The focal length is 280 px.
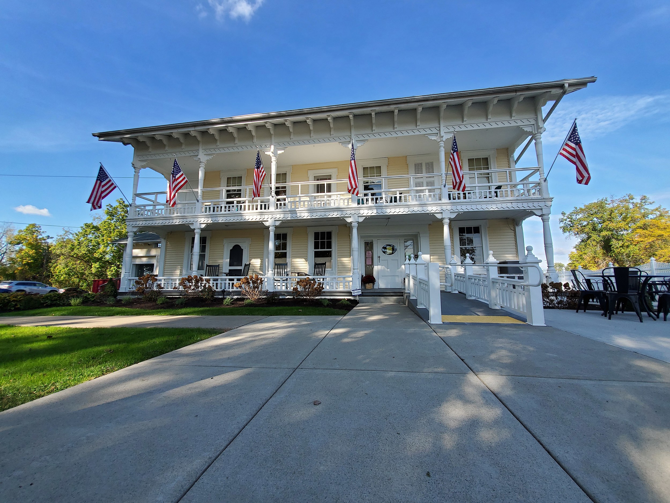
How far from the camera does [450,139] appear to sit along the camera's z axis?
1198cm

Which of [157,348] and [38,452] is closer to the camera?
[38,452]

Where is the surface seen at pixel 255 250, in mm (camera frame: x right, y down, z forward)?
(-4066, -55, 14180)

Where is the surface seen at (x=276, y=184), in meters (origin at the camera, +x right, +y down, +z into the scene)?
(-2.71, -3.14, 12.88)

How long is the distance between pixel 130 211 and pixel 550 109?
60.9 feet

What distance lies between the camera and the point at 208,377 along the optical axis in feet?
10.0

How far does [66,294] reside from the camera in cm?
1283

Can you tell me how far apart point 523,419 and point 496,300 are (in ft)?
19.2

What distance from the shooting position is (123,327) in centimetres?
617

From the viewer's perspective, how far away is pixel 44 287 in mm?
26484

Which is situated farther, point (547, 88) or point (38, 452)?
point (547, 88)

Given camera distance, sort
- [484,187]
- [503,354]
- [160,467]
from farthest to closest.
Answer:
[484,187]
[503,354]
[160,467]

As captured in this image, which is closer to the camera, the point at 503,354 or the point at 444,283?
the point at 503,354

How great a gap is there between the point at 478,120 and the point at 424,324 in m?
9.50

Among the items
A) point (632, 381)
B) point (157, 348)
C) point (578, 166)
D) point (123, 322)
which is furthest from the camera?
point (578, 166)

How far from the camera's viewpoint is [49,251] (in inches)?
1421

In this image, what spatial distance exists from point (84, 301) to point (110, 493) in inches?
571

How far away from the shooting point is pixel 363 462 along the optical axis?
63.5 inches

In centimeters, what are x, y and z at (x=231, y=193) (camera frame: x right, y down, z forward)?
(-553, -311, 1482)

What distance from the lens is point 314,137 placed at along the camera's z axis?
12.2 metres

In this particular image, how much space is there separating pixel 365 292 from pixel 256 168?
675 cm

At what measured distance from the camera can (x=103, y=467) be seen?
5.23 ft

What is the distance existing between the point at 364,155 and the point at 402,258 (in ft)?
17.3
